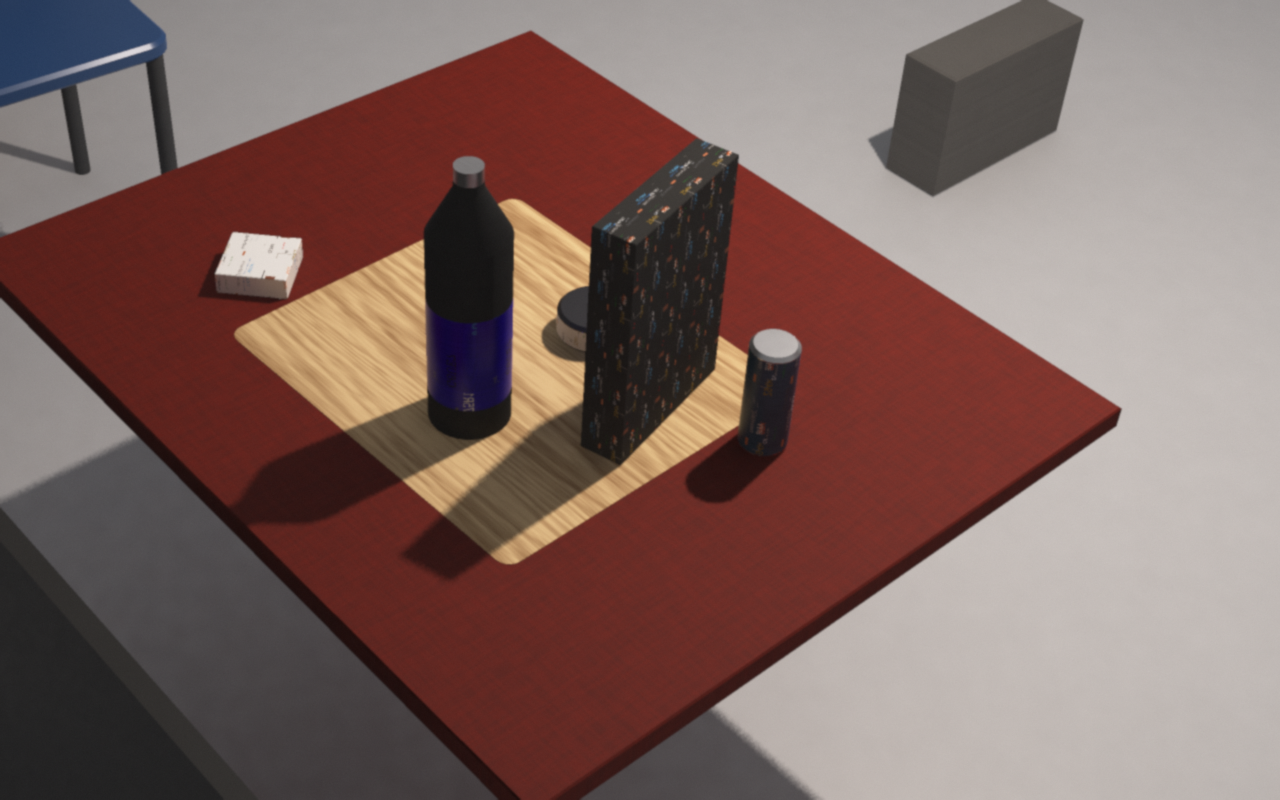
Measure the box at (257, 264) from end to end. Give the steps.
True span ≈ 8.7 cm
Endpoints: (220, 261), (297, 269)
Apparent span = √((297 - 220)² + (269 - 261)²) = 77 px
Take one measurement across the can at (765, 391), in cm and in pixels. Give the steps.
True span ≈ 5.3 cm
Endpoints: (743, 388), (794, 396)
Apparent span = √((794 - 743)² + (396 - 388)²) = 52 px
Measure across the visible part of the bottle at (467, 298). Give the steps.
True span ≈ 8.5 cm
Endpoints: (425, 298), (512, 298)
Apparent span = 512 - 425 = 87 px
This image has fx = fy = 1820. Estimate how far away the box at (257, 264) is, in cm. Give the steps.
Depth = focal length · true span / apparent span = 1820 · 8.7 / 77 = 205.6 cm
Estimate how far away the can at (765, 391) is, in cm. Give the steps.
Depth = focal length · true span / apparent span = 1820 · 5.3 / 52 = 185.5 cm
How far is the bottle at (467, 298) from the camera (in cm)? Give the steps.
Depth = focal length · true span / apparent span = 1820 · 8.5 / 87 = 177.8 cm
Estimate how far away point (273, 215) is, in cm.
216.5
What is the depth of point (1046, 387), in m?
2.01
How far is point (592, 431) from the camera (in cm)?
186.8
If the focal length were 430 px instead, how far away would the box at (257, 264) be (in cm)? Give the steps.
Depth = focal length · true span / apparent span = 430 · 8.7 / 77 = 48.6 cm
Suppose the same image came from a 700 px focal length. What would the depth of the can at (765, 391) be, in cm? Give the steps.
Depth = focal length · true span / apparent span = 700 · 5.3 / 52 = 71.3 cm
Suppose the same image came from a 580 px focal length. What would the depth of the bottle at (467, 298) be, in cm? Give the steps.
Depth = focal length · true span / apparent span = 580 · 8.5 / 87 = 56.7 cm
